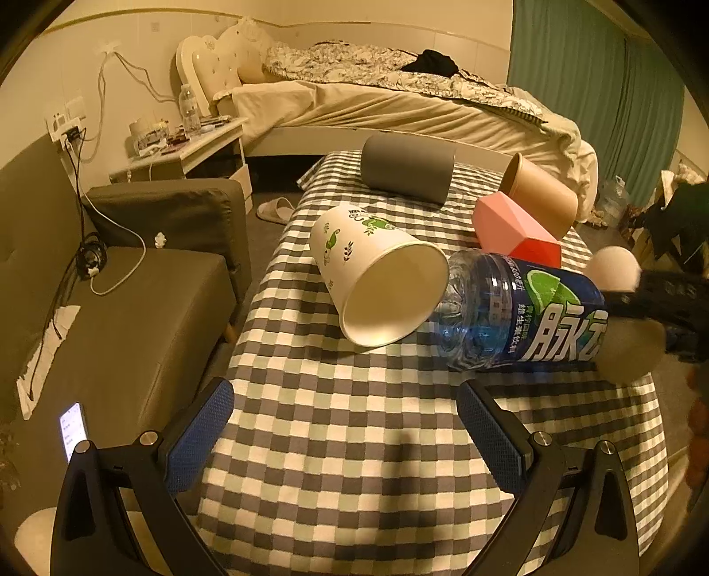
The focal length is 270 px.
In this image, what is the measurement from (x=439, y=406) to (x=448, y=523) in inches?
2.74

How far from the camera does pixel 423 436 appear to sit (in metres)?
0.132

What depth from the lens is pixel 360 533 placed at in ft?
0.320

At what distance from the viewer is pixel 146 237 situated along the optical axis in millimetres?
563

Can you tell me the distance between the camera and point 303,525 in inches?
3.92

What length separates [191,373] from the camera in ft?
1.550

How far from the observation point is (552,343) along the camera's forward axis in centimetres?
11.7

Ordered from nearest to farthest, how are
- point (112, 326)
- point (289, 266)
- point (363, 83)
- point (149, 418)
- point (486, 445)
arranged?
point (486, 445)
point (289, 266)
point (149, 418)
point (112, 326)
point (363, 83)

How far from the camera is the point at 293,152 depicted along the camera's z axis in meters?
1.073

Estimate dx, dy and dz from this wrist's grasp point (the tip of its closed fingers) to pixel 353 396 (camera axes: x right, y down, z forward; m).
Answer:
(0.006, 0.018, 0.018)

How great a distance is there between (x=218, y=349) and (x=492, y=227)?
733 millimetres

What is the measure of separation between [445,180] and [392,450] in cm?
25.3

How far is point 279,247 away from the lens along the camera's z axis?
0.232 meters

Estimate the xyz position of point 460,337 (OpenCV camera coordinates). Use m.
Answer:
(0.063, 0.019, 0.139)

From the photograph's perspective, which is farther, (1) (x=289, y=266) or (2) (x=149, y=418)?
(2) (x=149, y=418)

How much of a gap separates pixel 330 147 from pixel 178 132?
64.4cm

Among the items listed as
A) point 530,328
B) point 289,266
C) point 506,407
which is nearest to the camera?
point 530,328

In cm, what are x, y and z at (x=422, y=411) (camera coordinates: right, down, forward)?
(4.4, 6.1, 14.2)

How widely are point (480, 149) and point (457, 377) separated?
117.8 centimetres

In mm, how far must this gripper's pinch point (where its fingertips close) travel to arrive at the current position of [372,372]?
33

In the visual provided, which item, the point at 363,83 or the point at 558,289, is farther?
the point at 363,83

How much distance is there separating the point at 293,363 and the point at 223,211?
1.536 ft

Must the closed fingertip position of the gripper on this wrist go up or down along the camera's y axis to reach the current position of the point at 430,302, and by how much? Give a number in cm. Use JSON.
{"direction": "up", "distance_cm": 3.6}

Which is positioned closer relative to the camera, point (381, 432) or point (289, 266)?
point (381, 432)

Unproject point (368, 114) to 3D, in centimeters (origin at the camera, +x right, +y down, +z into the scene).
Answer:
(10.0, -79.2, 93.7)

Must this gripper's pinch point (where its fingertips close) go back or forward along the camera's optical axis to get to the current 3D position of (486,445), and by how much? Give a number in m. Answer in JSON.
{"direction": "back", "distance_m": 0.053}

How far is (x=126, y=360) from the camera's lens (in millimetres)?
367
